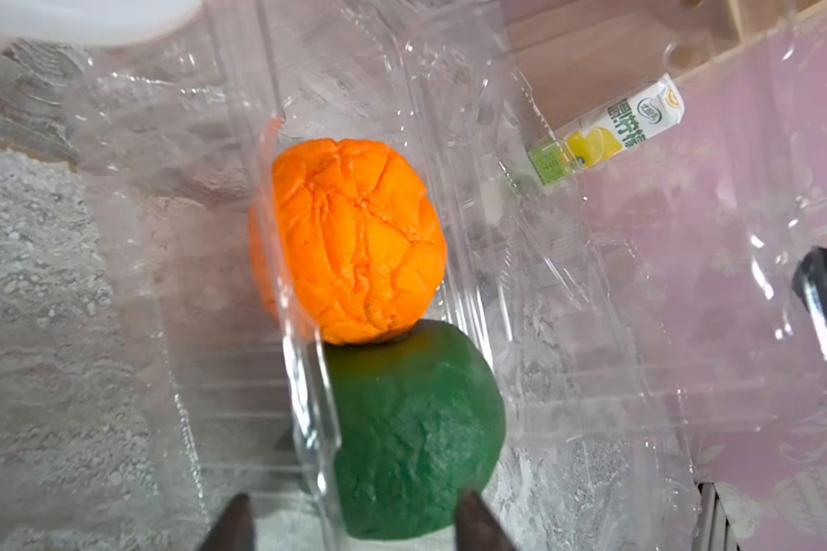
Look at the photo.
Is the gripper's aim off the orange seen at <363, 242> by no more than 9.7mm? no
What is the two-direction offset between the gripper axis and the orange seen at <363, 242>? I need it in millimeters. right 2, then up 23
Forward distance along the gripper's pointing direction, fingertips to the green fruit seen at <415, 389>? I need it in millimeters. 44
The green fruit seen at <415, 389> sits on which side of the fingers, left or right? right
